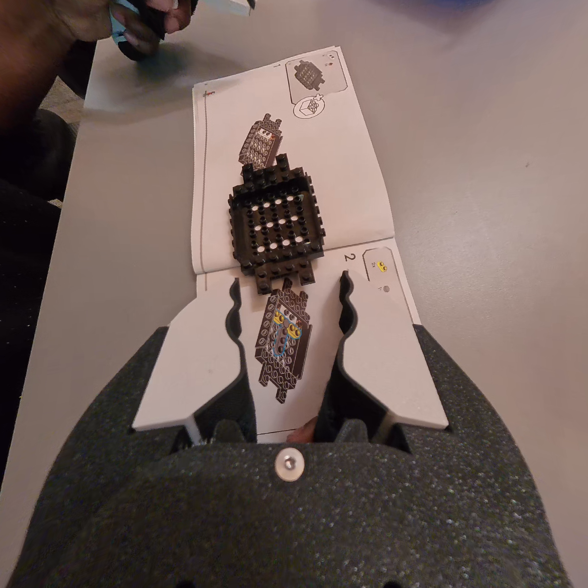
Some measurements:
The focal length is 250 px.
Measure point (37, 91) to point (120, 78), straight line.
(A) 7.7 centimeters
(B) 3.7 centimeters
A
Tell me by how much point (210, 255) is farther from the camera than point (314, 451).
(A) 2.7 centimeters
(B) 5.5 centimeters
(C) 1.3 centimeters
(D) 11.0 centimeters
D
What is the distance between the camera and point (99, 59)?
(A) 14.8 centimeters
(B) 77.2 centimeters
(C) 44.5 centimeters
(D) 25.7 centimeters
D
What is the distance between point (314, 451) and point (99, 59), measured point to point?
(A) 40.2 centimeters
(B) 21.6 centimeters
A
